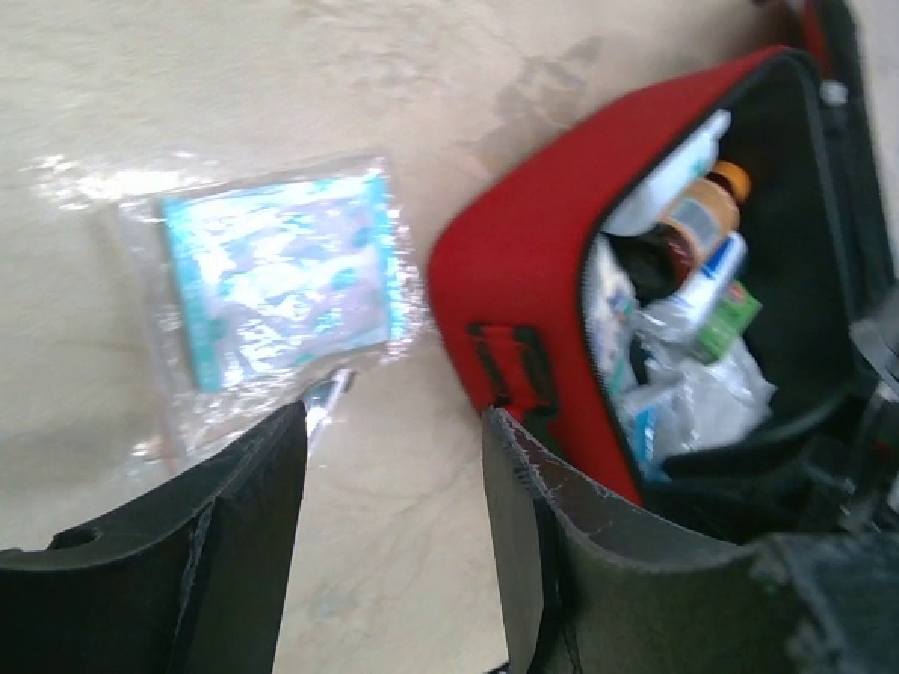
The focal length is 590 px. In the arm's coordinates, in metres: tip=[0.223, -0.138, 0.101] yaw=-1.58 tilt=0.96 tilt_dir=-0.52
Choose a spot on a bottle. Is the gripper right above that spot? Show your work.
Bottle: at (659, 260)
Going straight down, the gripper lands at: (262, 374)
Offset right in the picture ≈ 0.197 m
Offset up in the picture ≈ 0.049 m
Picture right, in the arm's axes = (cos(yaw), sin(yaw)) = (cos(-1.58), sin(-1.58)) = (-0.009, -1.000)
Picture up, in the arm's axes = (-sin(yaw), cos(yaw)) = (1.000, -0.009)
Move = offset right × picture right + offset up × picture up = 0.197 × (-0.009, -1.000) + 0.049 × (1.000, -0.009) = (0.047, -0.197) m
New position = tip + move = (0.223, -0.138) + (0.047, -0.197) = (0.270, -0.335) m
Distance to move = √(0.047² + (-0.197)²) = 0.203 m
Lined up (within 0.02 m)? 0.203 ≥ 0.02, so no
